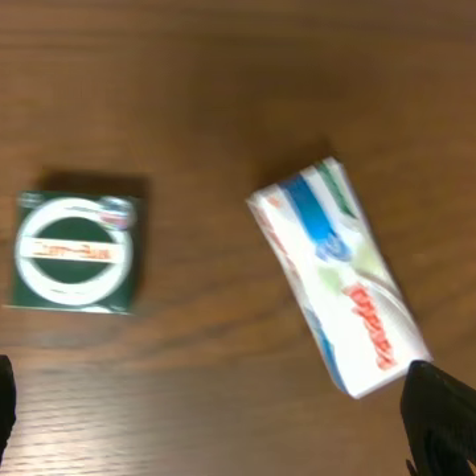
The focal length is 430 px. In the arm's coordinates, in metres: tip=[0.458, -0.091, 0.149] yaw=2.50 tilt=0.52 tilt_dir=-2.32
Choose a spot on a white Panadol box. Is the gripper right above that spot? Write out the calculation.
White Panadol box: at (307, 209)
Going straight down, the gripper lands at: (191, 320)
Error right in the picture ≈ 0.062 m
Error up in the picture ≈ 0.062 m
Picture right, in the arm's axes = (cos(yaw), sin(yaw)) = (cos(2.50), sin(2.50)) = (-0.801, 0.598)
Picture up, in the arm's axes = (-sin(yaw), cos(yaw)) = (-0.598, -0.801)
Move = error right · picture right + error up · picture up = 0.062 · (-0.801, 0.598) + 0.062 · (-0.598, -0.801) = (-0.087, -0.013) m
Target = tip + move = (0.458, -0.091) + (-0.087, -0.013) = (0.371, -0.104) m
Distance to move = √((-0.087)² + (-0.013)²) = 0.088 m
Lined up (within 0.02 m)? 0.088 ≥ 0.02, so no
